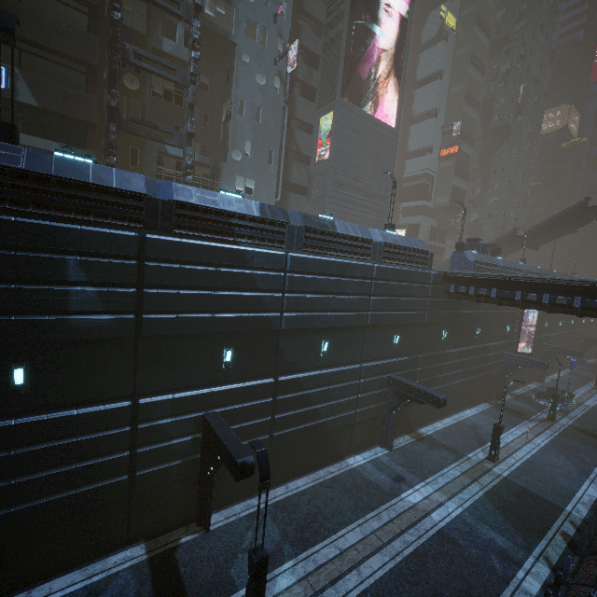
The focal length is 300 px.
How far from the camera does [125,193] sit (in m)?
10.2

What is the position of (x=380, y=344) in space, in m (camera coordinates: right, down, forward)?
(5.14, 2.91, 18.81)

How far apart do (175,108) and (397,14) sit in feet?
99.1

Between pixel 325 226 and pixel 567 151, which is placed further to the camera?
pixel 567 151

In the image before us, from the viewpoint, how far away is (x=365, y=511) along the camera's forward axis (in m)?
14.3

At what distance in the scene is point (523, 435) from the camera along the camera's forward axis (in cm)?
2336

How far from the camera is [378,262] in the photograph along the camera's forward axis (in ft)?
59.0

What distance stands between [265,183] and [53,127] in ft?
47.7

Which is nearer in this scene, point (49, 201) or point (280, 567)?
point (49, 201)

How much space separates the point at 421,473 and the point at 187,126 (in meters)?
26.5

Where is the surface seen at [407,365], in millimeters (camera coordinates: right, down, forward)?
(7452, 4573, 20469)

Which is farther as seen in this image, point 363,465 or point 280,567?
point 363,465

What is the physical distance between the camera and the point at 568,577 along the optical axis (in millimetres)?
11938

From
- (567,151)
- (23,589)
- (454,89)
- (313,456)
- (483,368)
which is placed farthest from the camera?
(567,151)

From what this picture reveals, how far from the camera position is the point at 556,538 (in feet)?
45.4

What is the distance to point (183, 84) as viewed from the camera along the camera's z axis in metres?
19.9

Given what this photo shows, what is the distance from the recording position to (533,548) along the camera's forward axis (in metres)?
13.2

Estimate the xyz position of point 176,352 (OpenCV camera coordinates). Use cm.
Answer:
(-474, 209, 1162)

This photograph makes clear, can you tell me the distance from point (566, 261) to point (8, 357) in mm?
106861

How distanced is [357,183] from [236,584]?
3076 centimetres

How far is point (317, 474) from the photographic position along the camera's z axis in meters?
16.6

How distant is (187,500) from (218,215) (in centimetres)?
1211

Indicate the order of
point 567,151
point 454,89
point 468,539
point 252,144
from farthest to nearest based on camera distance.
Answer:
1. point 567,151
2. point 454,89
3. point 252,144
4. point 468,539
